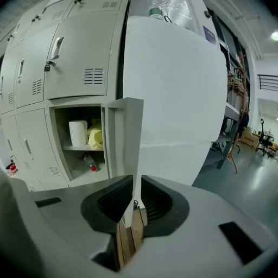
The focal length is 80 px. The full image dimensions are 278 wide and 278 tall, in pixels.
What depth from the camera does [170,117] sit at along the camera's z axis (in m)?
0.283

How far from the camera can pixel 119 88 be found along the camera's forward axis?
0.271m

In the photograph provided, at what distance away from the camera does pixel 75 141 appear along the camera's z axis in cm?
36.3

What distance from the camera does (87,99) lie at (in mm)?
256

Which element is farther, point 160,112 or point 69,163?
point 69,163

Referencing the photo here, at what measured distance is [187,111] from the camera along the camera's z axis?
28.2cm

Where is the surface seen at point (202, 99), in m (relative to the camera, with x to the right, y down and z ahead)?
(0.259, -0.159, 0.267)

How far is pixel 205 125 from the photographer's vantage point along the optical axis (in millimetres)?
316

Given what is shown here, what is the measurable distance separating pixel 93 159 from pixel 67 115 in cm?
35.1

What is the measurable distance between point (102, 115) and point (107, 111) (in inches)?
5.66

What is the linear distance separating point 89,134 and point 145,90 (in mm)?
363

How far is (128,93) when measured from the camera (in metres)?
0.239

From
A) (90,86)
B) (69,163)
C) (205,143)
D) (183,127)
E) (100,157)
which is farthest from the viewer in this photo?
(100,157)

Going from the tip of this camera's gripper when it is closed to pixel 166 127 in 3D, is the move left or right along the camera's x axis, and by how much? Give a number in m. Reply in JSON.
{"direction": "right", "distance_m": 0.112}

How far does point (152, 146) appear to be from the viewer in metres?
0.305

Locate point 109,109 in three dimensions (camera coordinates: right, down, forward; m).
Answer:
(-0.063, -0.063, 0.165)

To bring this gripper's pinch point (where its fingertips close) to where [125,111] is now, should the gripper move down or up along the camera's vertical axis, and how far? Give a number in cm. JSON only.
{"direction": "up", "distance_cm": 8.4}

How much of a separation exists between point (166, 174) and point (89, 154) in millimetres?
560

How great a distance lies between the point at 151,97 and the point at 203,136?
31.6 centimetres

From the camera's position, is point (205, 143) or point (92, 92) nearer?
point (92, 92)

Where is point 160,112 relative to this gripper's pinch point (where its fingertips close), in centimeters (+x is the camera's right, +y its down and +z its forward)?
(8.4, -14.2, 16.4)

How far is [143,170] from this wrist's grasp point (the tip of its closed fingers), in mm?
253

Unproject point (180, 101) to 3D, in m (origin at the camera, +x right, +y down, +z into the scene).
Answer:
(0.153, -0.134, 0.263)

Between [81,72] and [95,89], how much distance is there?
0.297 feet

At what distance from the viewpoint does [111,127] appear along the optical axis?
18.2 centimetres

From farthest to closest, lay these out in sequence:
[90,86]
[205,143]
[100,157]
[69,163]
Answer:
1. [100,157]
2. [69,163]
3. [205,143]
4. [90,86]

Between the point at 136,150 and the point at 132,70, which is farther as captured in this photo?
the point at 132,70
